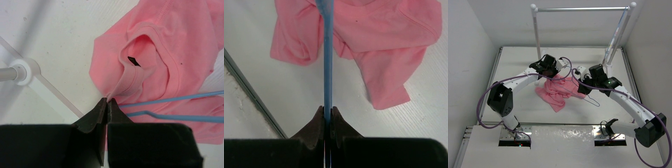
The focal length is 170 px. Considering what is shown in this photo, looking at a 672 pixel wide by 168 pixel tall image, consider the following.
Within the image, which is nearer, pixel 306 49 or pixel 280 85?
pixel 306 49

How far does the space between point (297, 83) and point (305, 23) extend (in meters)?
0.114

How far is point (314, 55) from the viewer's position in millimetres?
301

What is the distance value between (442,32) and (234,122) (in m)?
0.439

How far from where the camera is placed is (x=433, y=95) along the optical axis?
0.301 meters

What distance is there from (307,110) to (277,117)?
6.6cm

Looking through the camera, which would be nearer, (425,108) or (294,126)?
(425,108)

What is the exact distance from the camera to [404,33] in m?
0.264

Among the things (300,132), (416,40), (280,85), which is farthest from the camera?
(280,85)

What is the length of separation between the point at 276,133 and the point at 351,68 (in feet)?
0.669

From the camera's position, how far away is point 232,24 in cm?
33.8

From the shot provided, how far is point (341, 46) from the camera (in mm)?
302

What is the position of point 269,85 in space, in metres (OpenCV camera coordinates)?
(-0.136, 0.004, 0.339)

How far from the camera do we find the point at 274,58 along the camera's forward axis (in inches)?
12.90

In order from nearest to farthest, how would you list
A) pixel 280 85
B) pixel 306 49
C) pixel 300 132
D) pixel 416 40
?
pixel 300 132 → pixel 416 40 → pixel 306 49 → pixel 280 85

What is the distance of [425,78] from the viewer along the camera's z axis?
0.300m

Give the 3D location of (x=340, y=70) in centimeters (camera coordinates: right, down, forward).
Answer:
(0.8, -2.6, 31.8)

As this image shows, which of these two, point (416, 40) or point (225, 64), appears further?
point (225, 64)

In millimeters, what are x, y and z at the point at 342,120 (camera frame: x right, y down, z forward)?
(4, 23, 105)

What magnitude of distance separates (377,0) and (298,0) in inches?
5.25

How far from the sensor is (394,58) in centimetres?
27.1

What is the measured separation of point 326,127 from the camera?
3.86 inches

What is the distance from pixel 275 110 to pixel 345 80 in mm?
155
